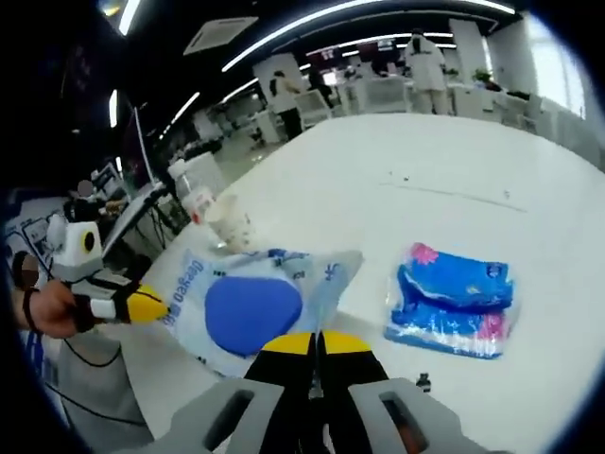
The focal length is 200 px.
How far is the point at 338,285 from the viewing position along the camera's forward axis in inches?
5.25

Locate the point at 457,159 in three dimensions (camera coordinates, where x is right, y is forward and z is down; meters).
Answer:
(0.318, 0.330, -0.169)

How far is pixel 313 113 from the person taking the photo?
7.582 ft

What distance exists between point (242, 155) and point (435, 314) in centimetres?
435.6

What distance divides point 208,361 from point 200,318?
0.047 meters

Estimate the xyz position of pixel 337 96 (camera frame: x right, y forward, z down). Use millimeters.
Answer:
(395, 2459, -2111)

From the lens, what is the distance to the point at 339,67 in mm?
2358

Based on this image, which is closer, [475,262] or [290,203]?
[475,262]

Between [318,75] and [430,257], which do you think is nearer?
[430,257]

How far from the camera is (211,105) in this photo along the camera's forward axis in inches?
146.72

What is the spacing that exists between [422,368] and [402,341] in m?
0.034

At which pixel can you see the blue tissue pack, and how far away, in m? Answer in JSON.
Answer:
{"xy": [456, 301], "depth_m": 0.141}

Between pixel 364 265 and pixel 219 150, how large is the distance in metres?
5.041

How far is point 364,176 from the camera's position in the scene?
0.377 m

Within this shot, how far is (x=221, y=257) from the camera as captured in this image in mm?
333

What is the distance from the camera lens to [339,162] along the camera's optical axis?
45.7cm

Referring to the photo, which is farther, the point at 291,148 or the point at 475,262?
the point at 291,148

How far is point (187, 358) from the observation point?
0.644 feet
